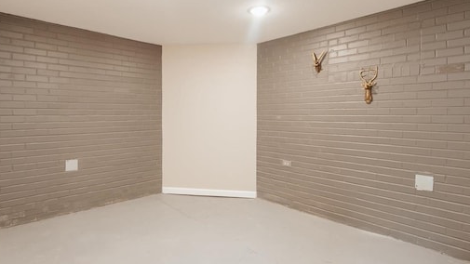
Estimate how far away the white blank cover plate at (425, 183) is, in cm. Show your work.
Opposite edges: (414, 183), (434, 182)
True size ≈ 18.2 cm
Size in the image = √((434 - 414)² + (183 - 182)²) = 20 px
Focal length ≈ 290 px
Distance = focal length · true size / size in the image = 290 · 18.2 / 20 = 263.9 cm
